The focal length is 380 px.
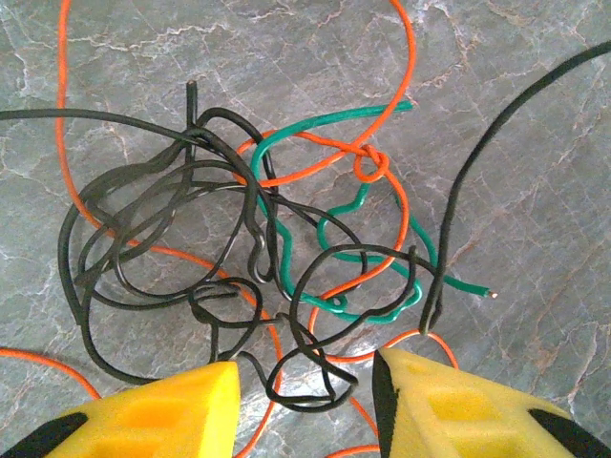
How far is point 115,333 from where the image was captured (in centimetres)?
12.3

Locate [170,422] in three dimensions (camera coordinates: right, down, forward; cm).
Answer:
(-2.4, 3.5, 6.8)

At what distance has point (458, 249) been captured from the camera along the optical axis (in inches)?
6.23

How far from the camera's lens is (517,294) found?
16.8 cm

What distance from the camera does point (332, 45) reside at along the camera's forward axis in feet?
0.453

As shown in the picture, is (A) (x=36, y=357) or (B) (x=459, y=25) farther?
(B) (x=459, y=25)

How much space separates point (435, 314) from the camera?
157 millimetres

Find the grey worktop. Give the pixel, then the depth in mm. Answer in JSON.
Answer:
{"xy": [535, 239], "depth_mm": 170}

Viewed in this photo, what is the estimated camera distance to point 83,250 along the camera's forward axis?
11.3cm

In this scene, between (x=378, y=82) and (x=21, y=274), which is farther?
(x=378, y=82)

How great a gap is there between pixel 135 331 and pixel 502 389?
10.8 cm

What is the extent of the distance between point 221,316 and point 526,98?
0.158m

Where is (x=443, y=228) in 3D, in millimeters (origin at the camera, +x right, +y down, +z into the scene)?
(59, -1, 156)

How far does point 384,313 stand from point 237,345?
52mm

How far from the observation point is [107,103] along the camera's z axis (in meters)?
0.119

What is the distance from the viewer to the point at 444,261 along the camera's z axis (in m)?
0.155

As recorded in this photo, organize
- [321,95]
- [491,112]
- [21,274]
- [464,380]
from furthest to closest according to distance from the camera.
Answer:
[491,112], [321,95], [21,274], [464,380]

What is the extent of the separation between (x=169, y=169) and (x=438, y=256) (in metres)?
0.110
